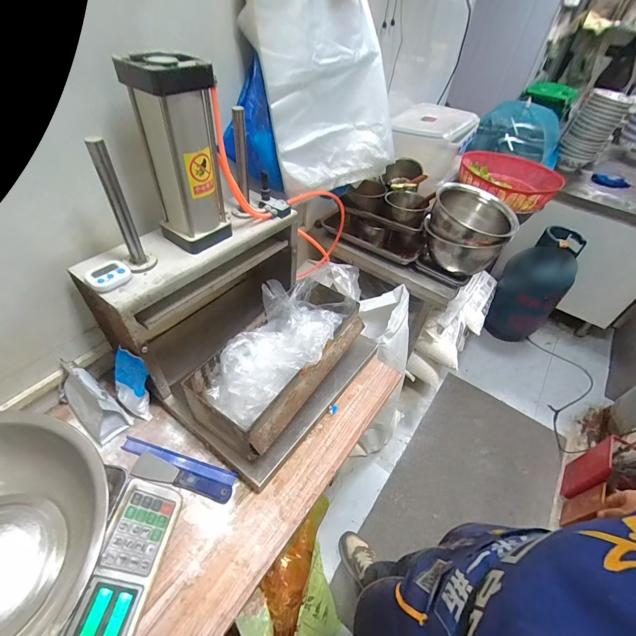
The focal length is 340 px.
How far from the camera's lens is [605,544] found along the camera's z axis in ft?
0.87

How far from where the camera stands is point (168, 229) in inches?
28.27

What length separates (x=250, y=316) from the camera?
1064 millimetres

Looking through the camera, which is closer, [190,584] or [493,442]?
[190,584]

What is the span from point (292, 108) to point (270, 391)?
68.9 centimetres

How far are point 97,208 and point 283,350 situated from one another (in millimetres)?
482

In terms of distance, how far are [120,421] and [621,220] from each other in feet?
7.93

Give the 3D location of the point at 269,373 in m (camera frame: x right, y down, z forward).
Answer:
(-0.097, 0.112, 0.673)

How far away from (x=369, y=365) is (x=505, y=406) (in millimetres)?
1282

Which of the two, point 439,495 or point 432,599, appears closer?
point 432,599

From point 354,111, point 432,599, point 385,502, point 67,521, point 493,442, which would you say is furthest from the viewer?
point 493,442

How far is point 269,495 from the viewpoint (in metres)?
0.70

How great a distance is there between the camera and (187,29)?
2.174 feet

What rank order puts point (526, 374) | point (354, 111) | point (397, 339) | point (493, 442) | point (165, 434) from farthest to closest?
point (526, 374)
point (493, 442)
point (397, 339)
point (354, 111)
point (165, 434)

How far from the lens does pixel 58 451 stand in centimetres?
57.0

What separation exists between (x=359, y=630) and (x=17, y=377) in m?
0.85

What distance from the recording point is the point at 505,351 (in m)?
2.15

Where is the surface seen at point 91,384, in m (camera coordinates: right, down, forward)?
(-0.520, 0.152, 0.774)

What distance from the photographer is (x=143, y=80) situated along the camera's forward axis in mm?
494

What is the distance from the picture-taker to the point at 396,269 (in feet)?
4.04

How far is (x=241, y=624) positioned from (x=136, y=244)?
94.1 centimetres

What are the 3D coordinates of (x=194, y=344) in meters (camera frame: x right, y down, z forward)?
(-0.334, 0.071, 0.909)

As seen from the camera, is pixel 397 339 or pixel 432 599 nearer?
pixel 432 599
